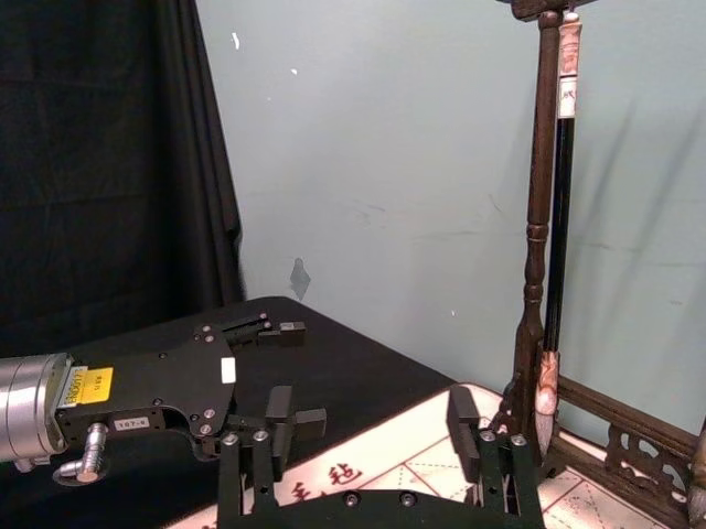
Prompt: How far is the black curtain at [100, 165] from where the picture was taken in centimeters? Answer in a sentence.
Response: From the lens, the black curtain at [100, 165] is about 76.9 centimeters away.

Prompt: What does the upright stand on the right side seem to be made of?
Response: Dark carved wood

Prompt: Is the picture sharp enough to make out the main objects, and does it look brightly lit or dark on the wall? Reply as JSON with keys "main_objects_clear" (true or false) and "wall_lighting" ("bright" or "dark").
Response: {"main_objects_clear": true, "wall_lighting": "bright"}

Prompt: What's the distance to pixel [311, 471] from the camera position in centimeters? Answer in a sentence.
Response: Pixel [311, 471] sits 36.4 centimeters from the camera.

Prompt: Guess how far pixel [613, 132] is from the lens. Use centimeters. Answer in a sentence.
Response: The camera is separated from pixel [613, 132] by 31.9 centimeters.

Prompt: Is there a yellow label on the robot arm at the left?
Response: Yes, there is.

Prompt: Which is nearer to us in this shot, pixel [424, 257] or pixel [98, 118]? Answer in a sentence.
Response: Between pixel [424, 257] and pixel [98, 118], the one closer to the camera is pixel [424, 257].

